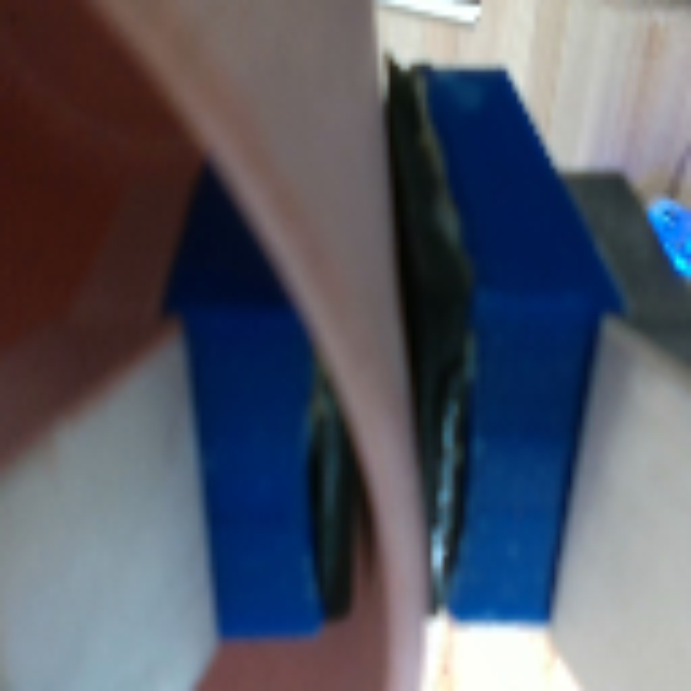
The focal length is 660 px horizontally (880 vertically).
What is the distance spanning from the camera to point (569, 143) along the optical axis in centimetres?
66.2

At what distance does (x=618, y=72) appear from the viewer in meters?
0.641

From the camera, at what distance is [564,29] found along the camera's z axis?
0.623 metres

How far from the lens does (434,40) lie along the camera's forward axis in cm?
61.9

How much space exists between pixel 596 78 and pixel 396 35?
19.5cm

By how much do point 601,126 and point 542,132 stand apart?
0.191 ft

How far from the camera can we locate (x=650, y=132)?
2.175 ft

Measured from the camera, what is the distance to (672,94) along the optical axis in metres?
0.651

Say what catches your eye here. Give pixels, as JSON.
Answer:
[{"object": "pink cup", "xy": [272, 137]}]

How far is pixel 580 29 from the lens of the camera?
0.624m

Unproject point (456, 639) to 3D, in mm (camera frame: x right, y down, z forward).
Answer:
(147, 297, 899)

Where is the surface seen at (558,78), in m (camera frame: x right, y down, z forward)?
(0.201, -0.189, 0.639)

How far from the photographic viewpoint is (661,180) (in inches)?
26.85
